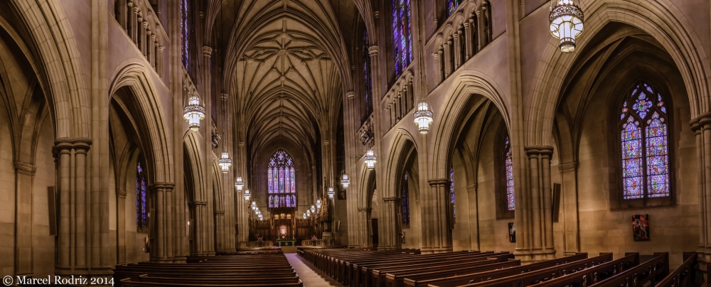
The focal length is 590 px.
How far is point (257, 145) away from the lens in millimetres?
71312

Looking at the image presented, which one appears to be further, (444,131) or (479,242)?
(479,242)

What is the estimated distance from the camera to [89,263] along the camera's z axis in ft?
43.1

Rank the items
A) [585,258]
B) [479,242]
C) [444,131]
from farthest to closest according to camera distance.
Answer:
[479,242], [444,131], [585,258]

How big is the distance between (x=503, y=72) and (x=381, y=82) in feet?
51.7

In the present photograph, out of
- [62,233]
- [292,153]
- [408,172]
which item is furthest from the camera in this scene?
[292,153]

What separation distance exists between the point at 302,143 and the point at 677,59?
62250 mm

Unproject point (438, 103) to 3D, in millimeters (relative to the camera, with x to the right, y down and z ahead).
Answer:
(3357, -1628, 23797)

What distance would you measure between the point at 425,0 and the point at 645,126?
10615 millimetres

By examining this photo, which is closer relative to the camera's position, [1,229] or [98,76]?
[98,76]

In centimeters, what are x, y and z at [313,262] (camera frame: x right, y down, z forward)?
(-211, 593, 2925)

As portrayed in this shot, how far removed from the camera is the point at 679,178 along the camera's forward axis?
17953mm

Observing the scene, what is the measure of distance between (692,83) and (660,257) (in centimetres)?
381

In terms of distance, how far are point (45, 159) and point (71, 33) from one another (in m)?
8.25

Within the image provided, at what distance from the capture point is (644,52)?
1855 centimetres

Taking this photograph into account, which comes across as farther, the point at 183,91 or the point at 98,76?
the point at 183,91

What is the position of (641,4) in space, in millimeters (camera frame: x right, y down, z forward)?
(6625, -3218, 13594)

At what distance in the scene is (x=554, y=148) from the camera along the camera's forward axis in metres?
22.2

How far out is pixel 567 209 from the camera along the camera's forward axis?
2150cm

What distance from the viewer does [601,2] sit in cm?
1475

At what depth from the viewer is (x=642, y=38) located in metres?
16.5

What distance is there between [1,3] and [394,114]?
19694 mm

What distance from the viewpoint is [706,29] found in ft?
39.1
